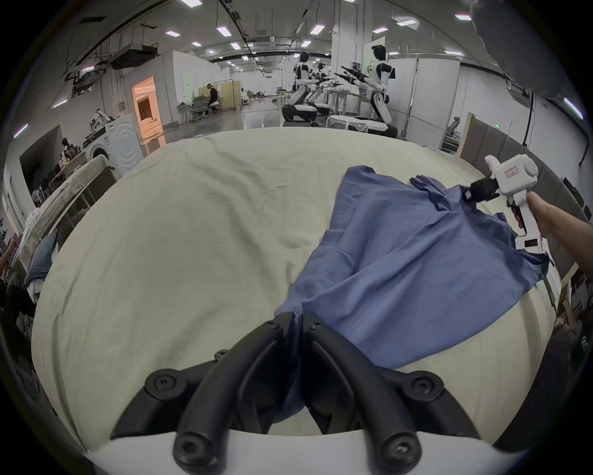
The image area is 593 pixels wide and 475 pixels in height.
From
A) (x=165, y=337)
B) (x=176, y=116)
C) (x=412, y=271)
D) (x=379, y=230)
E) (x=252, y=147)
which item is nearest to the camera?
(x=165, y=337)

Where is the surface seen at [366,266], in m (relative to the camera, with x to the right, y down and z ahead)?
(0.080, 0.032, 0.190)

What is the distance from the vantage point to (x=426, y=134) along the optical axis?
2087mm

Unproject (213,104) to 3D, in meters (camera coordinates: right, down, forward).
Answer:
(-3.257, -5.209, 5.040)

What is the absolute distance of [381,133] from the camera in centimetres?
196.9

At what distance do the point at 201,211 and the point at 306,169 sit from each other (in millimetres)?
240

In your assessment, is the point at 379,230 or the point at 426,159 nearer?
the point at 379,230

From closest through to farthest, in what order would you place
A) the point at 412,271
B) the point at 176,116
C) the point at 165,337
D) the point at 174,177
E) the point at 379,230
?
the point at 165,337, the point at 412,271, the point at 379,230, the point at 174,177, the point at 176,116

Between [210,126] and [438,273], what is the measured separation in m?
5.185

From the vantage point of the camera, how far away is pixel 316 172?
365 millimetres

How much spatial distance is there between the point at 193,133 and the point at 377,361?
192.56 inches

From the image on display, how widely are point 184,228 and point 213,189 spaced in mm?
114

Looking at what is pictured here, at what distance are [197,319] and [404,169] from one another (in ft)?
1.921

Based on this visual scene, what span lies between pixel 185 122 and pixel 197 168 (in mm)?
7037

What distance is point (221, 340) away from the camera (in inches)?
5.37

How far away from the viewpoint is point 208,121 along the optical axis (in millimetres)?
4227

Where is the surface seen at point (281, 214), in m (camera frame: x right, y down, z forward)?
(-0.023, -0.036, 0.260)

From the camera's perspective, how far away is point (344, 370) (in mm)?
69

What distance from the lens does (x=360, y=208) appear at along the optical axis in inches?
9.97

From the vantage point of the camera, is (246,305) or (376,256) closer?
(246,305)

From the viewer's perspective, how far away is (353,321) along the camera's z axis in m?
0.145

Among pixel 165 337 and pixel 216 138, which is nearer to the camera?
pixel 165 337

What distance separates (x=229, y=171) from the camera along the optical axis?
37.3cm
